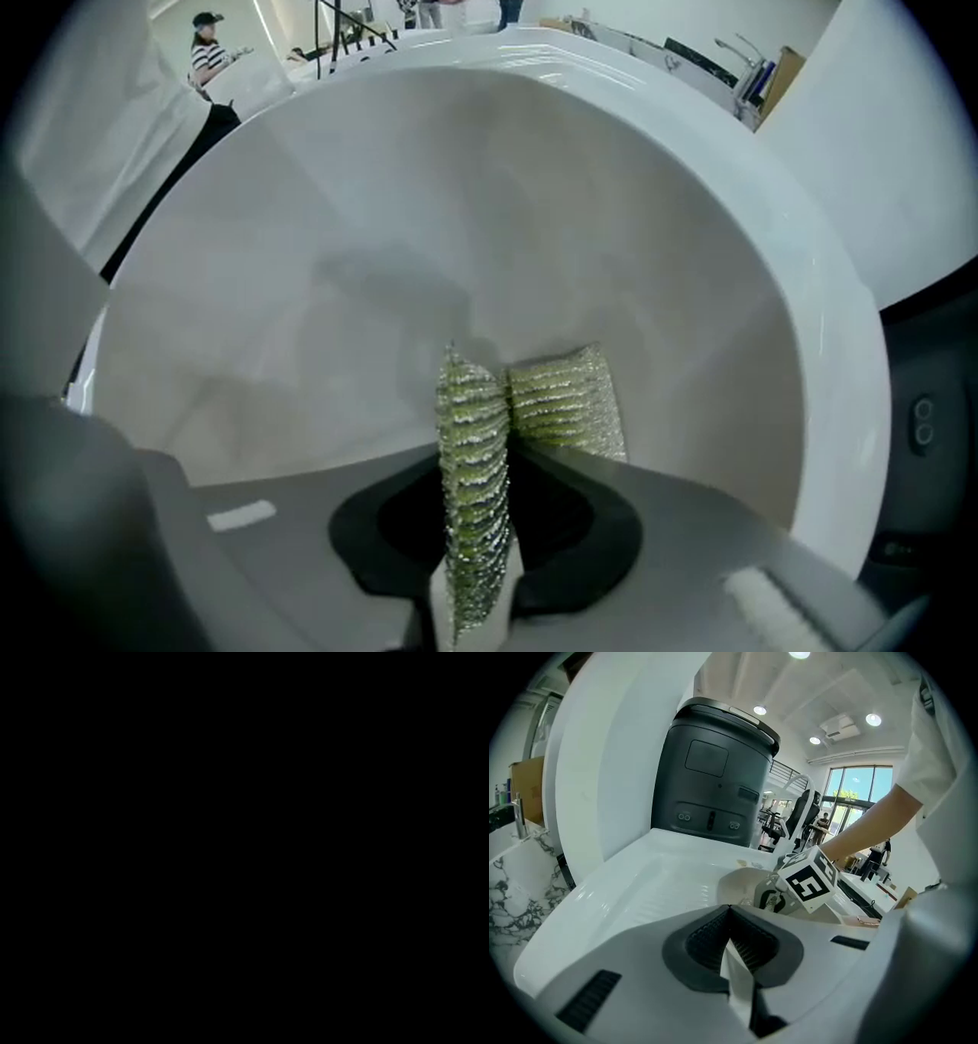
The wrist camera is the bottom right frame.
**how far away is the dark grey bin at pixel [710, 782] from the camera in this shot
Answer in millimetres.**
approximately 418 mm

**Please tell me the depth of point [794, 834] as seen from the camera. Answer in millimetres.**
approximately 336 mm

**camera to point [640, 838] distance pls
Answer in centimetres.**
approximately 28.5 cm

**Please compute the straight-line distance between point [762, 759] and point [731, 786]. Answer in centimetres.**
approximately 21.1 cm

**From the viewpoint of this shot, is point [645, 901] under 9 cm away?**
no

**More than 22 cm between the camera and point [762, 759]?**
yes

